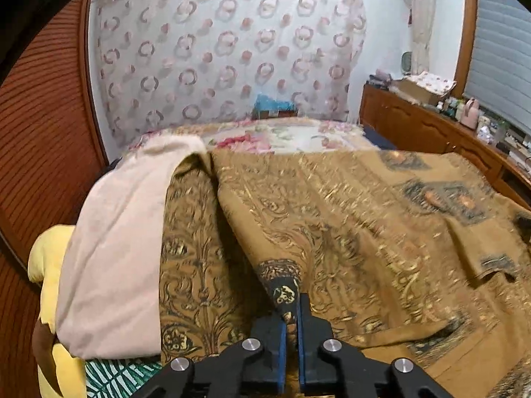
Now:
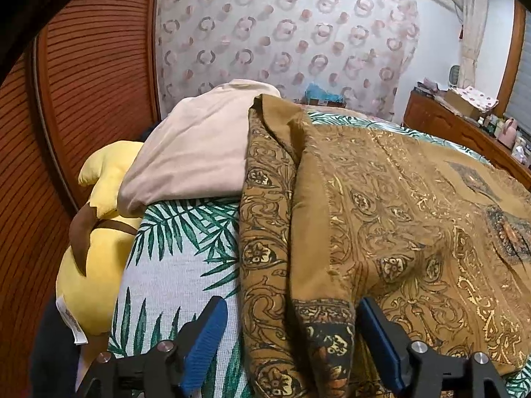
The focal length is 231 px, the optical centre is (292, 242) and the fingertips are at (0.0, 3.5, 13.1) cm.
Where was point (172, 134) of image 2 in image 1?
[82, 258]
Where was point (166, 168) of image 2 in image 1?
[84, 316]
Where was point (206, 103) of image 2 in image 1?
[114, 192]
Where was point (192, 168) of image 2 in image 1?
[105, 321]
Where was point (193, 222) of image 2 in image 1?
[128, 388]
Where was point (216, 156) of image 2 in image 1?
[126, 294]
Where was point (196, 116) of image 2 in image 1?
[103, 224]
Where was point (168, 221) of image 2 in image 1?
[107, 386]
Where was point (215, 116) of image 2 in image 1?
[123, 219]
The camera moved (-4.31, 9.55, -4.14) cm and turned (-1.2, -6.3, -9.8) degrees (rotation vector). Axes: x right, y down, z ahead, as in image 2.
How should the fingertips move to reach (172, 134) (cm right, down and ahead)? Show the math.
In image 1: (82, 258)
Lens distortion: too large to triangulate
Estimated depth: about 20.0 cm
Right of the camera: about -12.7 cm
Down from the camera: about -11.4 cm
From the fingertips = (right, down, depth) - fingertips = (-12.7, -11.4, 20.0) - (0.0, 3.5, 13.1) = (-12.7, -14.9, 6.9) cm
If I closed now, would that point be between the fingertips? no
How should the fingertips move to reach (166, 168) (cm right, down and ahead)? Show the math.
In image 1: (84, 316)
Lens distortion: too large to triangulate
Estimated depth: about 17.7 cm
Right of the camera: about -11.3 cm
Down from the camera: about -6.7 cm
From the fingertips = (right, down, depth) - fingertips = (-11.3, -6.7, 17.7) - (0.0, 3.5, 13.1) = (-11.3, -10.2, 4.6) cm
If I closed now, would that point be between the fingertips? no
